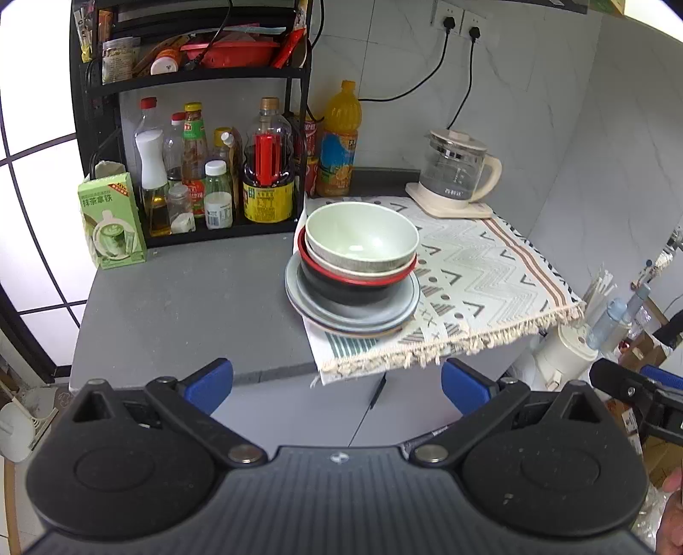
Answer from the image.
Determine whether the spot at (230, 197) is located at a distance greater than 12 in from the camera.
Yes.

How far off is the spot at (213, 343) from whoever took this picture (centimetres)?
40.3 cm.

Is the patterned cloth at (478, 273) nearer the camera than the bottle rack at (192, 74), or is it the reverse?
The bottle rack.

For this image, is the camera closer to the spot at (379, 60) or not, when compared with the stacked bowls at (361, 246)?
No.

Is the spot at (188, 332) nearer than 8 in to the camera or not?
No.

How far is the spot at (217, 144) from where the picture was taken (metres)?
0.514 m.

